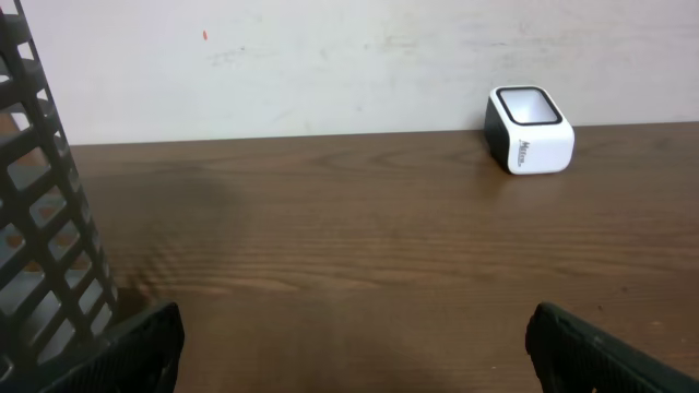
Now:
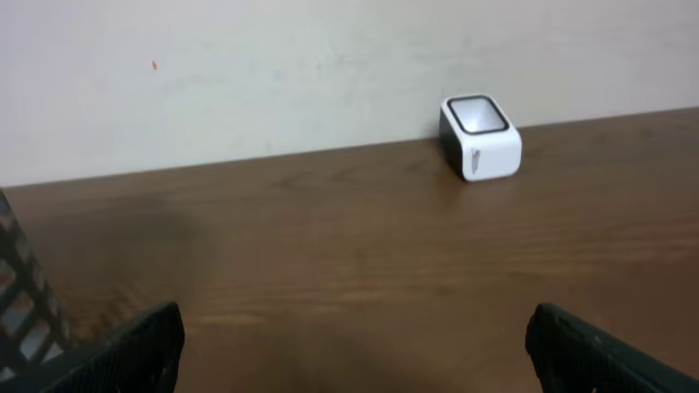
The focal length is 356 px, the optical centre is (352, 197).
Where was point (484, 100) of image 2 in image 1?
[536, 92]
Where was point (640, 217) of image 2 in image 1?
out of view
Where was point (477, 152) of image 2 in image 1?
[526, 144]
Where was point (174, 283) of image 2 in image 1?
[208, 245]
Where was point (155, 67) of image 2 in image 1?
[206, 37]
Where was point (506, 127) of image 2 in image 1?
[558, 120]
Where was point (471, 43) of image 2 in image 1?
[526, 32]
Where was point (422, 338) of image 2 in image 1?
[457, 323]
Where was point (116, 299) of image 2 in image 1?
[152, 255]
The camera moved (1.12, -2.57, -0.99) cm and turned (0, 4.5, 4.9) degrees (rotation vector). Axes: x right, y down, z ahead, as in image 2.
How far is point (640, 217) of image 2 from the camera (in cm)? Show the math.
Match in image 1: out of view, so can't triangulate
Depth by eye ≈ 41.9 cm
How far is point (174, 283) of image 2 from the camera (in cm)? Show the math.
Match in image 1: (208, 245)
Lens distortion: small
Without the rotation = (208, 245) rotated by (0, -4.5, -4.9) degrees = (179, 260)
Shift in y = 260 - 283 = -23 px
Pixels from centre = 260 - 197 = 63 px
Depth = (focal length * move down - pixels from centre * move ahead) / shift = (356 * (-2.57) - 63 * (-0.99)) / (-23) = (-914.92 - (-62.37)) / (-23) = -852.55 / (-23) = 37.1 cm
